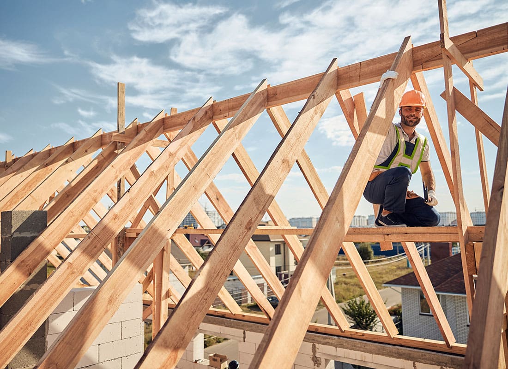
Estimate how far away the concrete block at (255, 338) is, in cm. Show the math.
Opposite edges: (244, 332), (263, 335)
Physical size: about 32.6 cm
Apparent size = sqrt((263 - 244)^2 + (335 - 332)^2) = 19 px
Focal length: about 390 px
Depth = focal length * physical size / apparent size = 390 * 32.6 / 19 = 669.2 cm
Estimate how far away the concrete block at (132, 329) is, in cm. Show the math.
Opposite edges: (121, 328), (144, 328)
Physical size: about 31.0 cm
Apparent size = 144 - 121 = 23 px
Depth = focal length * physical size / apparent size = 390 * 31.0 / 23 = 525.7 cm
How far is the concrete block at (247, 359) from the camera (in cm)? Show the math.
Opposite edges: (245, 352), (245, 368)
Physical size: about 28.8 cm
Apparent size = 368 - 352 = 16 px
Depth = focal length * physical size / apparent size = 390 * 28.8 / 16 = 702.0 cm
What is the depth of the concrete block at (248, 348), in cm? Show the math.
Opposite edges: (238, 345), (258, 346)
Physical size: about 33.8 cm
Apparent size = sqrt((258 - 238)^2 + (346 - 345)^2) = 20 px
Depth = focal length * physical size / apparent size = 390 * 33.8 / 20 = 659.1 cm
